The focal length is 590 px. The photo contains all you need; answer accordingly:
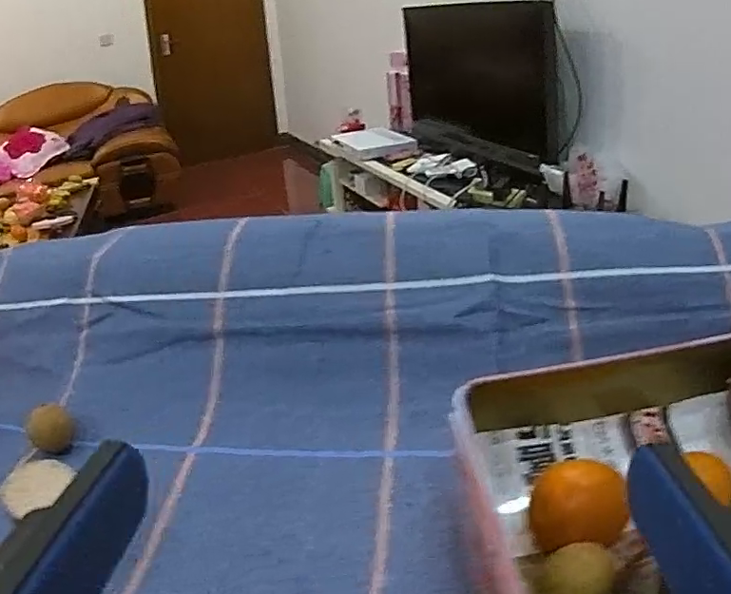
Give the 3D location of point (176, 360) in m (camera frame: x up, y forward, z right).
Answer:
(-0.034, 0.296, -0.100)

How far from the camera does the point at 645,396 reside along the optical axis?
226 mm

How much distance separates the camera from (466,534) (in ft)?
0.661

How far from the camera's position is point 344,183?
237.5 cm

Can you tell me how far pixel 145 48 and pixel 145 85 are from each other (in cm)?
26.6

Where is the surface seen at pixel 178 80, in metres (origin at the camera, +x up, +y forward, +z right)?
(1.563, 3.878, -1.372)

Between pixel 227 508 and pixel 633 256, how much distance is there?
0.227 metres

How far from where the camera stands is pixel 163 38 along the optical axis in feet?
12.178

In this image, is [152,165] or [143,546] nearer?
[143,546]

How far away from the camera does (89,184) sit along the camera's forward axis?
7.025ft

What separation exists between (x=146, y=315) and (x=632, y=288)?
25.8 cm

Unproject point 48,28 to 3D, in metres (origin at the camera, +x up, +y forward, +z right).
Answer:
(1.845, 3.316, -2.234)

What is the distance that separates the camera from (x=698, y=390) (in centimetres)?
22.9

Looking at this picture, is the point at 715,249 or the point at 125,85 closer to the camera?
the point at 715,249

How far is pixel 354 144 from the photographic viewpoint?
6.961 ft

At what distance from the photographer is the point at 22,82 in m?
3.365

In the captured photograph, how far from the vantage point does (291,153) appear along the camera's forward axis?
162.83 inches

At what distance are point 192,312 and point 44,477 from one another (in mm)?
129

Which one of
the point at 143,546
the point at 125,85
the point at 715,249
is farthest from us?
the point at 125,85

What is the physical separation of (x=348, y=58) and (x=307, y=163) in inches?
42.25

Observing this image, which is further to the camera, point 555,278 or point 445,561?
point 555,278

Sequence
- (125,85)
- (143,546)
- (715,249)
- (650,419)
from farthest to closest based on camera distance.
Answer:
1. (125,85)
2. (715,249)
3. (650,419)
4. (143,546)

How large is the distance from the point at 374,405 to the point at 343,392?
0.054ft
